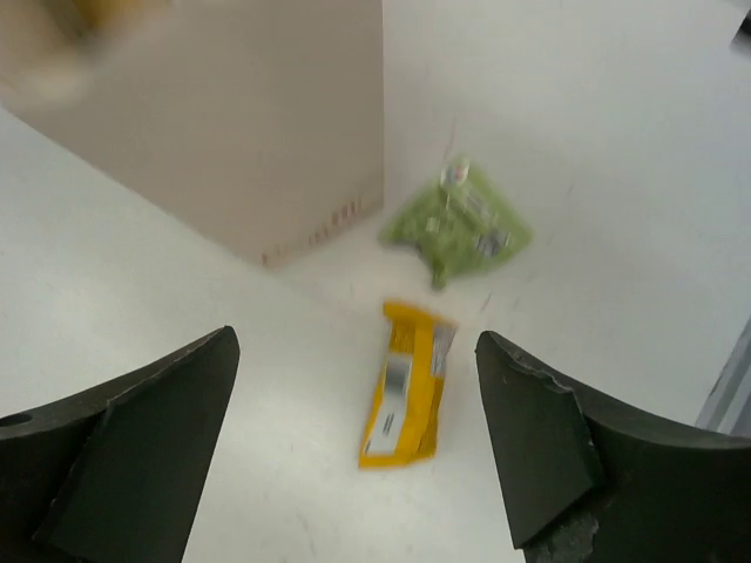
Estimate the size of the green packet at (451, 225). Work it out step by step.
Physical size ≈ 8.6 cm
Endpoints: (420, 194), (493, 267)
Apparent size = √((493 - 420)² + (267 - 194)²) = 103 px
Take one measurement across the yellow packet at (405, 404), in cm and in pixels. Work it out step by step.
Physical size ≈ 12.3 cm
Endpoints: (395, 465), (421, 309)
Apparent size = √((421 - 395)² + (465 - 309)²) = 158 px
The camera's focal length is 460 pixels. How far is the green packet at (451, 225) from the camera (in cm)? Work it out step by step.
Distance from the camera = focal length · physical size / apparent size = 460 · 8.6 / 103 = 38.4 cm
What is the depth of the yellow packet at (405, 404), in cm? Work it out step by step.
Distance from the camera = focal length · physical size / apparent size = 460 · 12.3 / 158 = 35.8 cm
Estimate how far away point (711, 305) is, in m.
0.37
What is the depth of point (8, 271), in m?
0.40
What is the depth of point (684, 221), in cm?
37.4
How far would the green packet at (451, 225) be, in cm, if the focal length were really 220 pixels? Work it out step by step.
Distance from the camera = focal length · physical size / apparent size = 220 · 8.6 / 103 = 18.4 cm
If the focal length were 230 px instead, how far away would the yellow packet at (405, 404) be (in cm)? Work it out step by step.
Distance from the camera = focal length · physical size / apparent size = 230 · 12.3 / 158 = 17.9 cm
